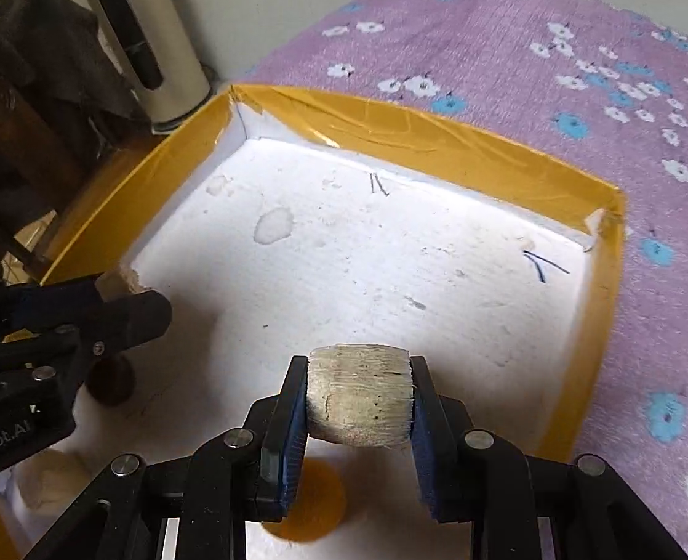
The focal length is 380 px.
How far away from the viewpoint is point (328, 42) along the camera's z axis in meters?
0.288

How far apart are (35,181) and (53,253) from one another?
0.549ft

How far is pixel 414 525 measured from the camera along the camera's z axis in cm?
11.3

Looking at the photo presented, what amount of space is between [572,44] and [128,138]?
910 mm

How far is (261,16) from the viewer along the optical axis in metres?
1.301

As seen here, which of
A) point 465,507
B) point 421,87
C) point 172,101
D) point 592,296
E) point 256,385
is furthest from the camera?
point 172,101

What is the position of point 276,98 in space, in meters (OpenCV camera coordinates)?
(-0.039, -0.103, 0.196)

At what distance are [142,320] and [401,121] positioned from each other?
14.3cm

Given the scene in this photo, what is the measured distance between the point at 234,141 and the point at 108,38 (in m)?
1.634

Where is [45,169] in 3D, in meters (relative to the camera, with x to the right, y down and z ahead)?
(-0.653, -0.232, 0.607)

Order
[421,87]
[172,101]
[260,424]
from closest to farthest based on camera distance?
[260,424]
[421,87]
[172,101]

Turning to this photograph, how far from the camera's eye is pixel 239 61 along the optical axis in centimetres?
160.6

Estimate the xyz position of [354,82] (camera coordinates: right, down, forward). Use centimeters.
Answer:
(0.7, -14.4, 25.0)

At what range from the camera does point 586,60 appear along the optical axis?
0.782 ft

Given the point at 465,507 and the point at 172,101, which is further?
the point at 172,101

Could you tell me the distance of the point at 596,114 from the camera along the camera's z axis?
0.664 ft

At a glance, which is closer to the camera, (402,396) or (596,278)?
(402,396)

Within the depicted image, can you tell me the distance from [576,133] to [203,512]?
26.0cm

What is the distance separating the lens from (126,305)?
119 millimetres

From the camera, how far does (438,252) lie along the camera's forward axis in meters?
0.167

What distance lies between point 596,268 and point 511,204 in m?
0.052

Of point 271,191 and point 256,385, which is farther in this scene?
point 271,191

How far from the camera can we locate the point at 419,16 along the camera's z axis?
0.296m
